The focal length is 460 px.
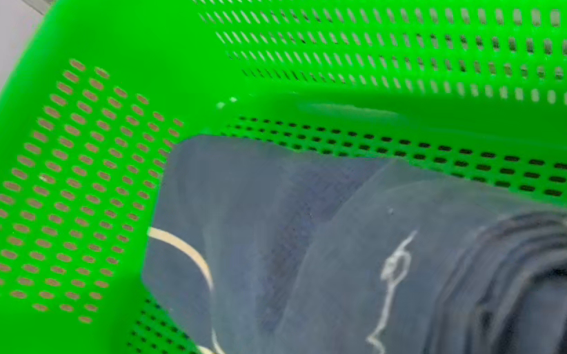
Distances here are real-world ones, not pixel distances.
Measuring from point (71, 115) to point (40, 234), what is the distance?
0.211 ft

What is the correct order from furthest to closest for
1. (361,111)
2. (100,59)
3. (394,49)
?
(100,59), (361,111), (394,49)

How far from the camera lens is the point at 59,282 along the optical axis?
0.948ft

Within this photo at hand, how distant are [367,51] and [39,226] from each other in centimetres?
20.1

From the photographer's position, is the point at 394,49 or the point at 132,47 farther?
the point at 132,47

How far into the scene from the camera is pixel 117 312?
30.0cm

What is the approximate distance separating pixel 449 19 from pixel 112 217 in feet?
0.732

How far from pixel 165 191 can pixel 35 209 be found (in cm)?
12.1

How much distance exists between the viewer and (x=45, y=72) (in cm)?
28.9

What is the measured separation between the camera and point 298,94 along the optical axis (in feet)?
0.948

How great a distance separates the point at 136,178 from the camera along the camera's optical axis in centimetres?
31.6

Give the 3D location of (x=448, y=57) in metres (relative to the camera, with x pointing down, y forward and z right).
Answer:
(-0.048, 0.199, 0.072)

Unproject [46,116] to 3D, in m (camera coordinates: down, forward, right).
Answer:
(-0.028, 0.289, -0.125)

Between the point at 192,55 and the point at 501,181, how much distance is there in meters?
0.200

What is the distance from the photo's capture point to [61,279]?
0.951ft

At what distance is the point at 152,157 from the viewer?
1.054 ft

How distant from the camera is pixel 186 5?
0.283 metres

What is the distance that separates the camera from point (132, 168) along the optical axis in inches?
12.40

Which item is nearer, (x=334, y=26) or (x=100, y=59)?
(x=334, y=26)

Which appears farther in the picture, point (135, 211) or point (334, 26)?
point (135, 211)

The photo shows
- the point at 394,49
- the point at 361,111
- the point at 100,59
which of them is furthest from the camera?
the point at 100,59

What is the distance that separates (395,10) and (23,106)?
0.668 feet

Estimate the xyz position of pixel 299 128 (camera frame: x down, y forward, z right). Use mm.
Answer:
(-26, 286, 12)
